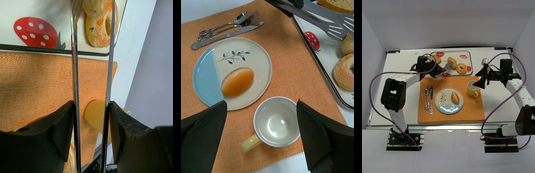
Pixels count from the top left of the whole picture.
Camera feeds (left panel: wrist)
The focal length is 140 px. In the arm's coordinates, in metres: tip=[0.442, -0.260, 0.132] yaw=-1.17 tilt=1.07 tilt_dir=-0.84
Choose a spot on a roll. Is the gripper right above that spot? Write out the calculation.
Roll: at (96, 7)
Where the gripper would land: (31, 80)
Gap right in the picture ≈ 0.110 m
Gap up in the picture ≈ 0.079 m
Picture right, in the arm's axes = (cos(yaw), sin(yaw)) = (cos(-1.17), sin(-1.17)) = (0.390, -0.921)
Picture up, in the arm's axes = (-sin(yaw), cos(yaw)) = (0.921, 0.390)
Move = gap right × picture right + gap up × picture up = 0.110 × (0.390, -0.921) + 0.079 × (0.921, 0.390) = (0.116, -0.071) m
Target = tip + move = (0.442, -0.260) + (0.116, -0.071) = (0.558, -0.331) m
Length of the move = √(0.116² + (-0.071)²) = 0.136 m
Lined up (within 0.02 m)? 0.136 ≥ 0.02, so no
